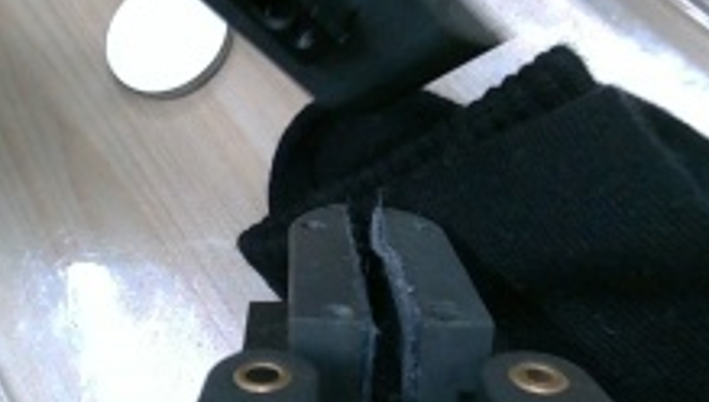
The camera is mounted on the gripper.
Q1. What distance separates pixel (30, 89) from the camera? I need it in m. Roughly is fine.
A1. 0.19

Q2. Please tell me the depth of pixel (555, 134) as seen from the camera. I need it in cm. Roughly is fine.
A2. 9

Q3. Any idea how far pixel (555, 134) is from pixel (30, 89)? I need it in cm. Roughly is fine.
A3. 15

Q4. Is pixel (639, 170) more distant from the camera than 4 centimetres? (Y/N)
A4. Y

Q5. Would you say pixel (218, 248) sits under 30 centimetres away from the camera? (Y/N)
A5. Y

